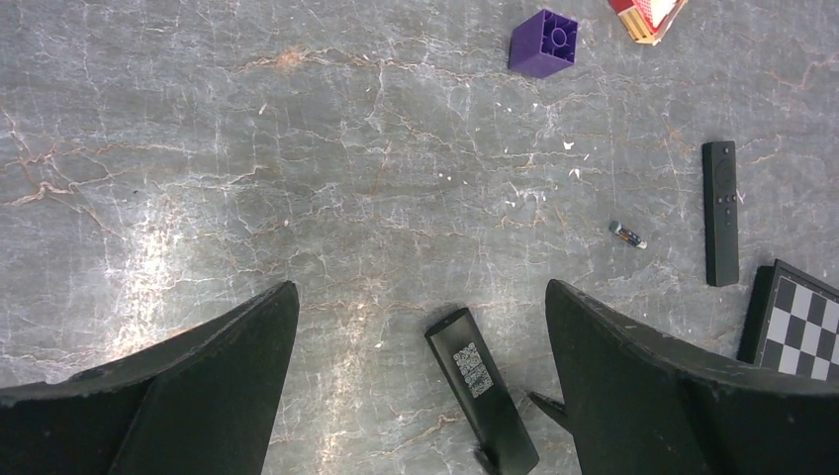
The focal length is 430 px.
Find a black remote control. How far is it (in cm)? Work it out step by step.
Position in the image: (717, 150)
Endpoints: (718, 141), (723, 285)
Apparent size = √((723 - 718)² + (285 - 141)²) = 144 px
True size ≈ 14.8 cm
Distance = focal length × true size / apparent size = 430 × 14.8 / 144 = 44.2 cm
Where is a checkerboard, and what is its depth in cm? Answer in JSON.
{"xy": [788, 343], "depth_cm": 48.1}
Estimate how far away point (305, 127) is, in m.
0.276
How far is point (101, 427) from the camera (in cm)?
5.9
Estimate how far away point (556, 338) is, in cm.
13.9
